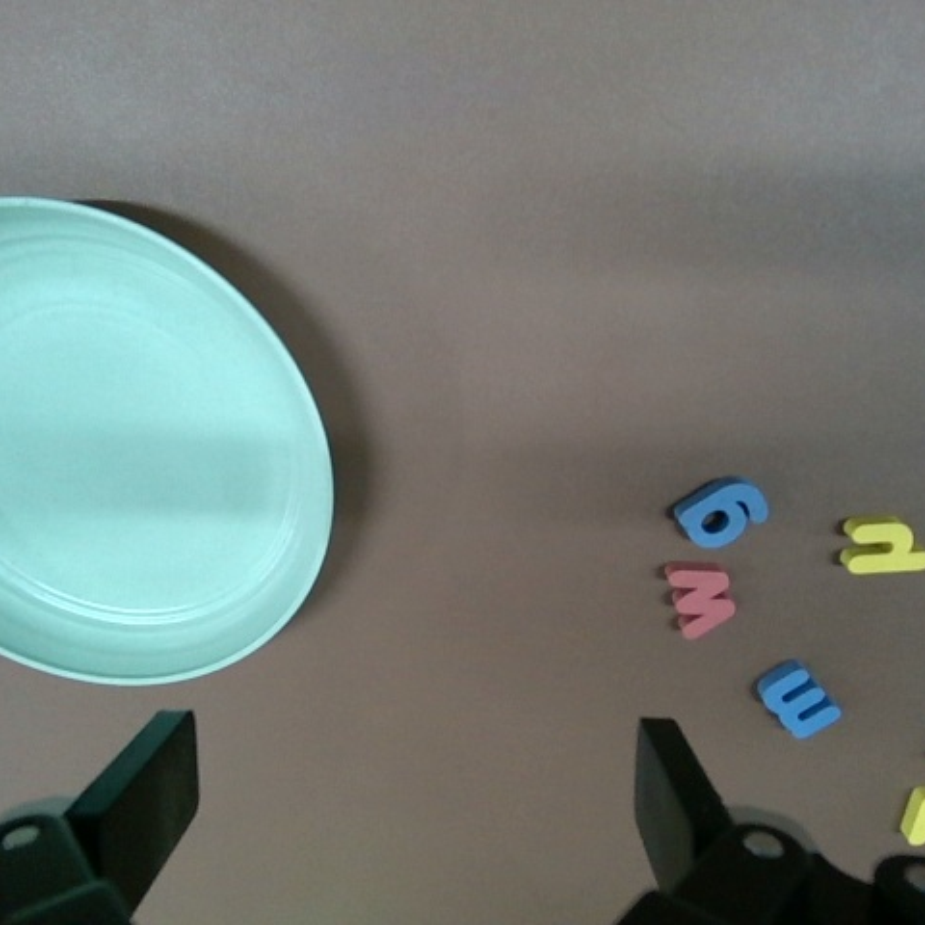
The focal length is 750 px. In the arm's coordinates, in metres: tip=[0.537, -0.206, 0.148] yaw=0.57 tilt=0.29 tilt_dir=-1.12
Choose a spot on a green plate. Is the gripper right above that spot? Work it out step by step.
Green plate: pixel (87, 461)
Going straight down, the gripper lands at: (451, 483)
Gap right in the picture: about -0.149 m
Gap up in the picture: about 0.011 m
Picture right, in the arm's axes = (cos(yaw), sin(yaw)) = (cos(0.57), sin(0.57)) = (0.842, 0.540)
Picture up, in the arm's axes = (-sin(yaw), cos(yaw)) = (-0.540, 0.842)
Move = gap right * picture right + gap up * picture up = -0.149 * (0.842, 0.540) + 0.011 * (-0.540, 0.842) = (-0.131, -0.071) m
Target = tip + move = (0.537, -0.206) + (-0.131, -0.071) = (0.406, -0.277) m
Length of the move = sqrt((-0.131)^2 + (-0.071)^2) = 0.149 m
Lined up (within 0.02 m)? 0.149 >= 0.02, so no
